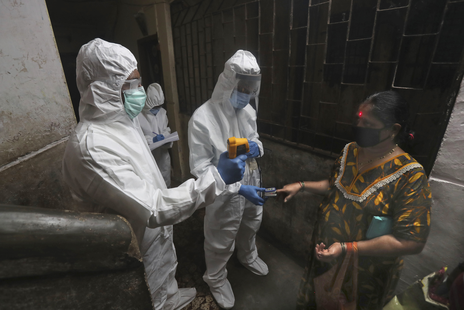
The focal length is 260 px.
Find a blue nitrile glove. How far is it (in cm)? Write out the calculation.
Pixel: (231, 167)
Endpoints: (227, 151), (230, 183)
Apparent size = √((230 - 227)² + (183 - 151)²) = 32 px
Actual size ≈ 12.8 cm
Depth = focal length · actual size / apparent size = 260 · 12.8 / 32 = 104.0 cm
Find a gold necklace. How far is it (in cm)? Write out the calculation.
Pixel: (380, 157)
Endpoints: (357, 164), (397, 145)
Apparent size = √((397 - 357)² + (164 - 145)²) = 44 px
Actual size ≈ 14.6 cm
Depth = focal length · actual size / apparent size = 260 · 14.6 / 44 = 86.3 cm
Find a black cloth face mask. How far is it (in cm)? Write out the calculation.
Pixel: (367, 136)
Endpoints: (352, 133), (386, 139)
Apparent size = √((386 - 352)² + (139 - 133)²) = 35 px
Actual size ≈ 11.4 cm
Depth = focal length · actual size / apparent size = 260 · 11.4 / 35 = 84.7 cm
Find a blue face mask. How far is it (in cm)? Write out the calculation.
Pixel: (134, 101)
Endpoints: (129, 116), (139, 87)
Apparent size = √((139 - 129)² + (116 - 87)²) = 31 px
Actual size ≈ 12.1 cm
Depth = focal length · actual size / apparent size = 260 · 12.1 / 31 = 101.5 cm
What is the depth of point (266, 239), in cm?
192.4
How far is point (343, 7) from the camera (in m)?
1.13
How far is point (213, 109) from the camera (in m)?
1.35
